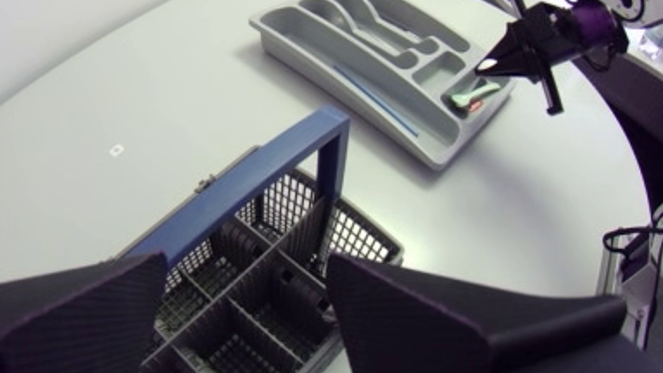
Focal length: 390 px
Between the spot at pixel [359, 237] and the spot at pixel [99, 11], the nearer to the camera turns out to be the spot at pixel [359, 237].
The spot at pixel [344, 304] has a depth from the camera of 10.3 centimetres.
The depth of the spot at pixel [190, 76] is 53.8 centimetres.
The spot at pixel [97, 56] has a depth from the camera of 55.1 centimetres.
The spot at pixel [187, 135] has a depth from the camera of 47.0 centimetres.
The spot at pixel [359, 237] and the spot at pixel [104, 254] are 26.5 centimetres apart.
